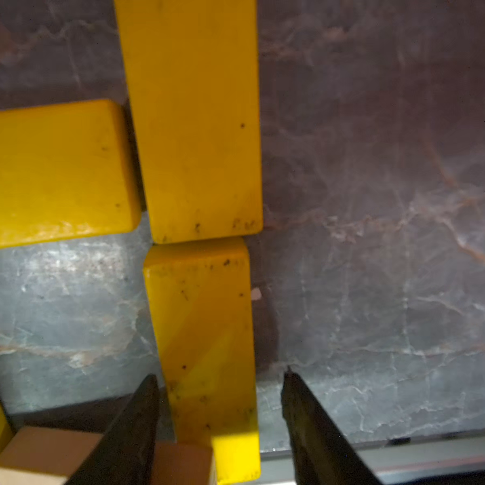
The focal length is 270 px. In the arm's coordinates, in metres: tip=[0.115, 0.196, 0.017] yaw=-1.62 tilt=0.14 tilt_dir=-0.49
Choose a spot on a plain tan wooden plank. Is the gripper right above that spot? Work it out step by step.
Plain tan wooden plank: at (45, 451)
Where the gripper would land: (221, 392)
Offset right in the image ≈ -0.063 m
Offset up in the image ≈ -0.019 m
Image right, in the arm's axes = (cos(yaw), sin(yaw)) = (cos(-1.62), sin(-1.62)) = (-0.049, -0.999)
Image up, in the arm's axes = (-sin(yaw), cos(yaw)) = (0.999, -0.049)
Move = offset right × image right + offset up × image up = -0.063 × (-0.049, -0.999) + (-0.019) × (0.999, -0.049) = (-0.016, 0.064) m
New position = tip + move = (0.115, 0.196) + (-0.016, 0.064) = (0.099, 0.260) m
Distance to move = √((-0.016)² + 0.064²) = 0.066 m
Lined up (within 0.02 m)? 0.066 ≥ 0.02, so no
